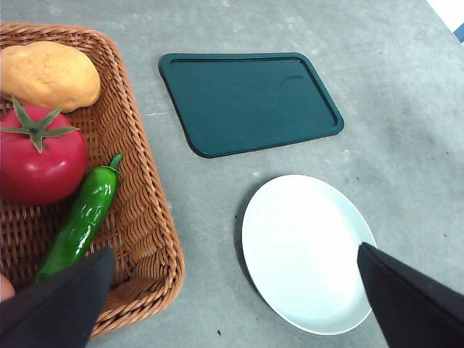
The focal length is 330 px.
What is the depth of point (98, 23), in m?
0.443
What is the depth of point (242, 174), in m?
0.418
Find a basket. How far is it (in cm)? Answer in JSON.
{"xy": [139, 230], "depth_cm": 30.1}
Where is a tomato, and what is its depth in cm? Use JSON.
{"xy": [36, 177], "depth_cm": 24.5}
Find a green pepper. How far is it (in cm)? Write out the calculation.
Location: (90, 206)
Opposite edges: (69, 214), (98, 229)
Span in pixels = √((98 - 69)² + (229 - 214)²) = 33 px
Physical span ≈ 2.7 cm
Depth = focal length · physical span / span in pixels = 330 · 2.7 / 33 = 27.0 cm
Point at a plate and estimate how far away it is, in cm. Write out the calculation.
Location: (303, 231)
Opposite edges: (301, 329), (313, 177)
Span in pixels = √((313 - 301)² + (329 - 177)²) = 152 px
Physical span ≈ 18.4 cm
Depth = focal length · physical span / span in pixels = 330 · 18.4 / 152 = 39.9 cm
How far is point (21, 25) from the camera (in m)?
0.323
